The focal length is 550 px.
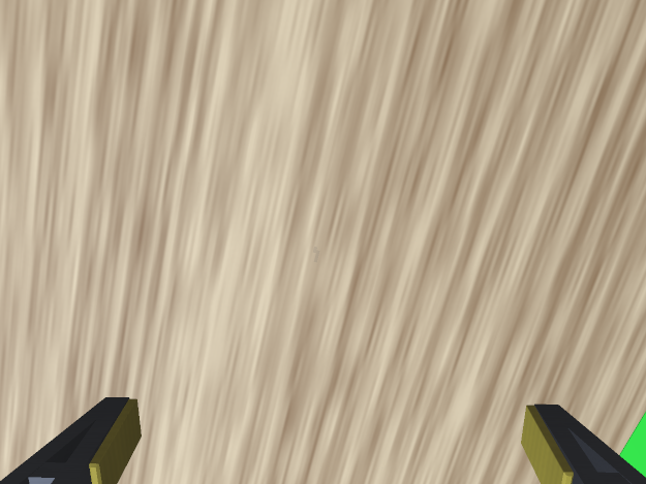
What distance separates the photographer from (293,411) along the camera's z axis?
0.115 m

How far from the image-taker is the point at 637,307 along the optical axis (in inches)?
4.26

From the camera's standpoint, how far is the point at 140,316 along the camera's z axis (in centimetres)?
10.9

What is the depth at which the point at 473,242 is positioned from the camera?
10.4cm

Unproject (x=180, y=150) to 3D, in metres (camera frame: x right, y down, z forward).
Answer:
(-0.026, -0.017, 0.100)

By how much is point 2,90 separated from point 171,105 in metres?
0.030

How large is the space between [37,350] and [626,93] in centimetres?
12.2

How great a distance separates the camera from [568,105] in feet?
0.319

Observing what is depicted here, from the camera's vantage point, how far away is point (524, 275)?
10.6cm

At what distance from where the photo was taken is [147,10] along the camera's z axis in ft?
0.304

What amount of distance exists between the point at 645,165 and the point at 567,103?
1.9 cm

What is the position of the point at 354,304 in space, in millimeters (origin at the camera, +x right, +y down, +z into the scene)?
(6, 12, 108)

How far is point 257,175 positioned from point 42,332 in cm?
5.4

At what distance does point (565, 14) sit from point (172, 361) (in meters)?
0.098

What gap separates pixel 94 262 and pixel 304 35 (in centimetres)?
5.8

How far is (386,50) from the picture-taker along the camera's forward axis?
0.095m

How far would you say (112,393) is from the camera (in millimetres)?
114

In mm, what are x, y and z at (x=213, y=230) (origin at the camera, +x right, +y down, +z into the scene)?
(-21, -2, 104)
